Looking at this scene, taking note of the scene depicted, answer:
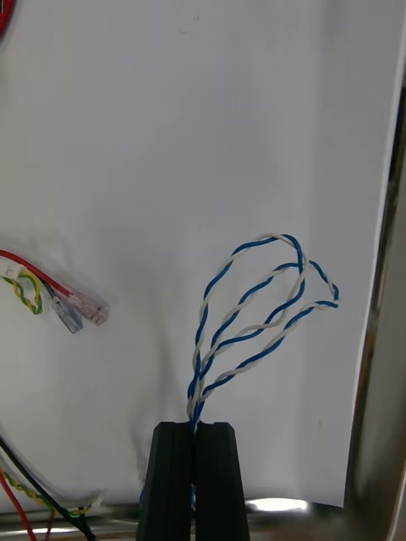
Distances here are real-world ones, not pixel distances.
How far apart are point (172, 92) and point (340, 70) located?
55 mm

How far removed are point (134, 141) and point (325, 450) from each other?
16.3cm

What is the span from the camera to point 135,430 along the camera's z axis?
0.155 m

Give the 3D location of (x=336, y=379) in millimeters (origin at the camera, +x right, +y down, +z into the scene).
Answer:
(62, 49, 148)

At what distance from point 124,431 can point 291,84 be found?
0.158 metres

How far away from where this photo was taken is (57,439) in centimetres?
15.5

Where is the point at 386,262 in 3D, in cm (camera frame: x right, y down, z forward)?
(7.3, -0.3, 12.7)

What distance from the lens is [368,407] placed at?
0.146m

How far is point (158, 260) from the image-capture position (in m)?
0.127

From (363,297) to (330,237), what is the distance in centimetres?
3.0

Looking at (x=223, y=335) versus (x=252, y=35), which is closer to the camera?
(x=252, y=35)

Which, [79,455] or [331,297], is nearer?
[331,297]

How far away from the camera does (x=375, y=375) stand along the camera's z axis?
141 millimetres

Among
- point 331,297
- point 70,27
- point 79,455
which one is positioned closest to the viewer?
point 70,27

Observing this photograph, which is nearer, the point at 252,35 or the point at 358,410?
the point at 252,35

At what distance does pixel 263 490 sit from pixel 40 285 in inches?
5.89

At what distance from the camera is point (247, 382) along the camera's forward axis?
0.483 feet

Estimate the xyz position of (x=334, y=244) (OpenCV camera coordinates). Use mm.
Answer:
(53, -10, 127)

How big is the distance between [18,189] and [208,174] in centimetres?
6.7

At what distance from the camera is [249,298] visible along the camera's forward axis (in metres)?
0.134

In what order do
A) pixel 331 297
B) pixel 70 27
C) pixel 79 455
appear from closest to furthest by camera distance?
pixel 70 27, pixel 331 297, pixel 79 455

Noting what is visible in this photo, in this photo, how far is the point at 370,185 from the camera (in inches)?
4.73

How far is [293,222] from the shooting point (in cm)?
12.4
